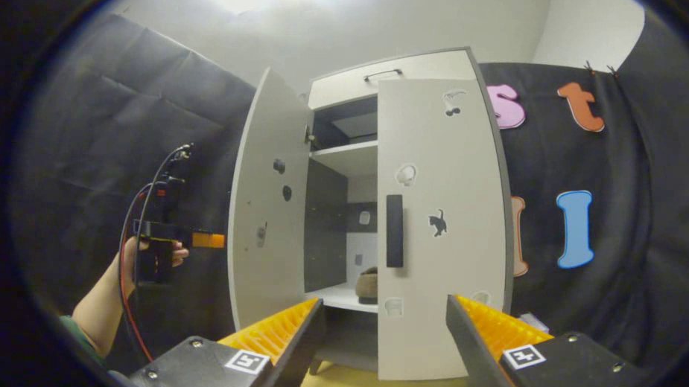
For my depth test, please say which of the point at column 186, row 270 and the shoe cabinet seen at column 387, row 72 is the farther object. the point at column 186, row 270
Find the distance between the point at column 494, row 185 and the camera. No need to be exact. 356 millimetres
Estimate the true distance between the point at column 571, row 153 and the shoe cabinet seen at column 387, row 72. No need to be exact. 637 millimetres
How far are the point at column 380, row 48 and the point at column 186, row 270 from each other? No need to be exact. 1928 millimetres
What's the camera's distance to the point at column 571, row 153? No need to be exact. 487 millimetres
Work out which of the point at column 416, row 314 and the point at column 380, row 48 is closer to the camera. the point at column 416, row 314
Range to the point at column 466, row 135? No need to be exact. 399 millimetres
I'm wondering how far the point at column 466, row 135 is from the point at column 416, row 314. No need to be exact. 393 millimetres
